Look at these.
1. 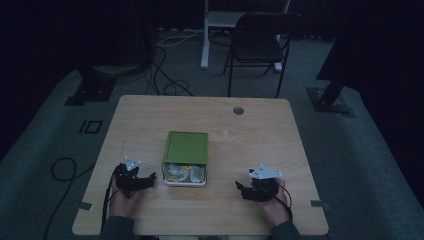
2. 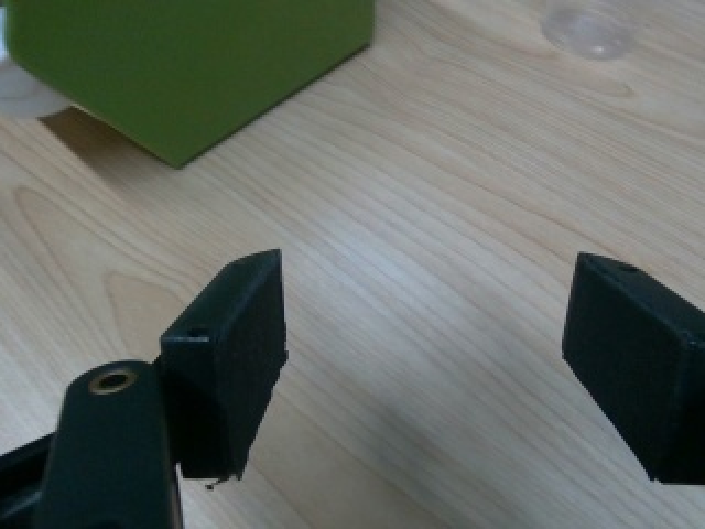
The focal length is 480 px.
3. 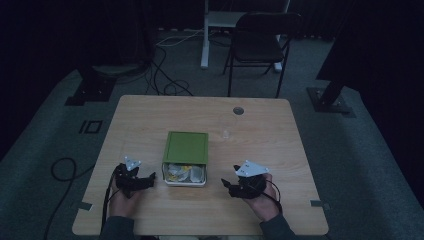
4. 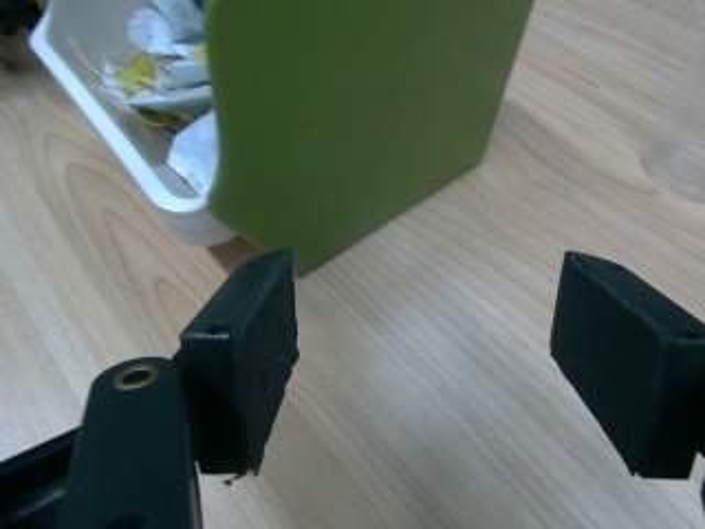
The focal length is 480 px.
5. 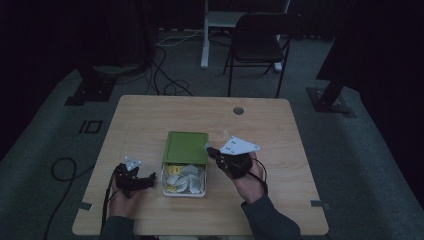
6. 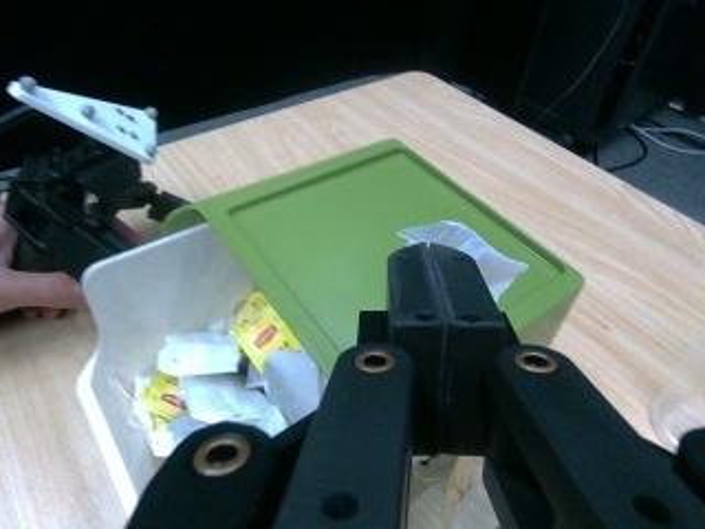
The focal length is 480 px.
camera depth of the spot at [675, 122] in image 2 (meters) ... 0.22
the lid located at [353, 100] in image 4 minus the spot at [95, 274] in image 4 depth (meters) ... -0.06
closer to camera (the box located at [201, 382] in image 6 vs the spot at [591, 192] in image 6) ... box located at [201, 382] in image 6
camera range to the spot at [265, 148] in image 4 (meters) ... 0.14
